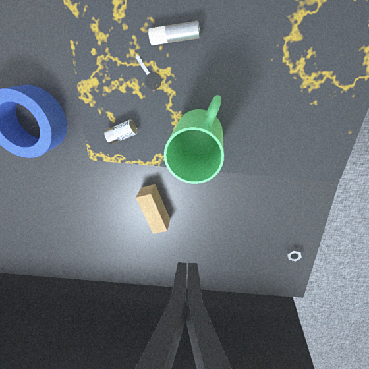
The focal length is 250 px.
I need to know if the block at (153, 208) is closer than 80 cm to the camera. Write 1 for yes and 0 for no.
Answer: 1
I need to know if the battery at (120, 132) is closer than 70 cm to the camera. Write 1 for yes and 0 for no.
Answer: 1
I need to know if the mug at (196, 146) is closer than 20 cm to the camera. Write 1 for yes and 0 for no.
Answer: 0
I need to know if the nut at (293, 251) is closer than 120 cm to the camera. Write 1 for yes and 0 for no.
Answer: 1
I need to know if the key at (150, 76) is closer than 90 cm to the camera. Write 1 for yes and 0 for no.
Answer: 1
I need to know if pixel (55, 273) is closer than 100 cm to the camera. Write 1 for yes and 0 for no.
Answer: 1
